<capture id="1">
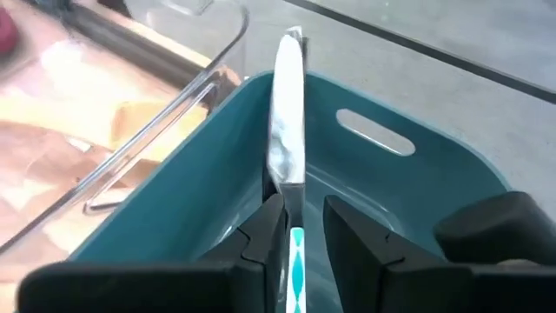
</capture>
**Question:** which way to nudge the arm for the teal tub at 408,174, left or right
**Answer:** Right.

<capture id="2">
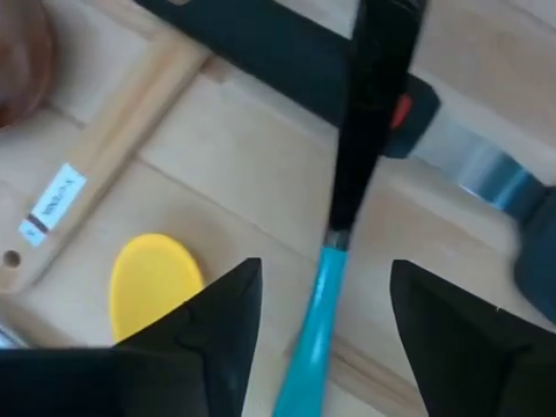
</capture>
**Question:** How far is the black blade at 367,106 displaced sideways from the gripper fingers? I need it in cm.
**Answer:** 1.3 cm right.

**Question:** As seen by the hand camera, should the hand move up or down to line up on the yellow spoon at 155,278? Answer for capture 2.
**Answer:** Down.

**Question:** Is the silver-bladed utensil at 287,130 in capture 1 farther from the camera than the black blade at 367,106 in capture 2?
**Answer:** Yes.

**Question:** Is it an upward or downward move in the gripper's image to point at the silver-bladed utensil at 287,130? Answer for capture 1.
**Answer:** Up.

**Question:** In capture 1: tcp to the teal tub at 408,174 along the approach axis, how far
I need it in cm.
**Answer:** 5.4 cm.

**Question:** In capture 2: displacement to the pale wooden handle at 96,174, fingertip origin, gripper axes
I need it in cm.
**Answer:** 9.5 cm left / 1.4 cm up / 6.1 cm forward.

